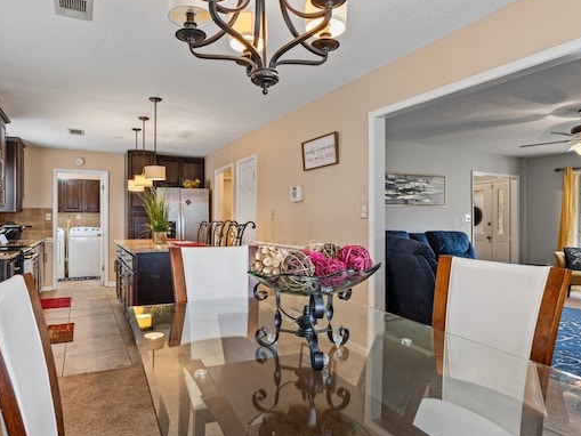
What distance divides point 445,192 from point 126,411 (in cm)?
582

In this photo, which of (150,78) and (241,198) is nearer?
(150,78)

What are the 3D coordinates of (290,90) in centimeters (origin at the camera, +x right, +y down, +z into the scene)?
(0, -122, 375)

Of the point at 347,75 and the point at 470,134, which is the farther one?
the point at 470,134

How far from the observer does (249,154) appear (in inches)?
218

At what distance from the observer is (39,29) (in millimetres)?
2429

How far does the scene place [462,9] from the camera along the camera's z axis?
2343 millimetres

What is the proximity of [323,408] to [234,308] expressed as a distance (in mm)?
1190

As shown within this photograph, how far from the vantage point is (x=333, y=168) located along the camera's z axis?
12.1 ft

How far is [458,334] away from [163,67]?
2.80 m

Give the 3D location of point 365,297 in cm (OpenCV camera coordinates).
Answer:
(63, 66, 330)

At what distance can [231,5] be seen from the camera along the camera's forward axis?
2101 mm

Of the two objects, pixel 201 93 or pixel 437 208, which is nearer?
pixel 201 93

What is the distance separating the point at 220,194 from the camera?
6926mm

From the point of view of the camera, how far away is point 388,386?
1.25 metres

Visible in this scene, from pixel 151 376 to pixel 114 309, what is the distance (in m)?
4.17

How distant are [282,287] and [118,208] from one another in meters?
6.52

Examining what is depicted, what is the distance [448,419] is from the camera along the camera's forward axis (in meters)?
1.12

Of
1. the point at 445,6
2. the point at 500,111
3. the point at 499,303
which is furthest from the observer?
the point at 500,111

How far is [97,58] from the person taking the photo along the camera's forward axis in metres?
2.89

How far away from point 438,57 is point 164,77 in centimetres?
216

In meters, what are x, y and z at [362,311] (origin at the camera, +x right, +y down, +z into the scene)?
(0.40, 0.52, 2.22)

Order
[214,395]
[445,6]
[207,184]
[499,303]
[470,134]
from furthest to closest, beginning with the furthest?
[207,184], [470,134], [445,6], [499,303], [214,395]
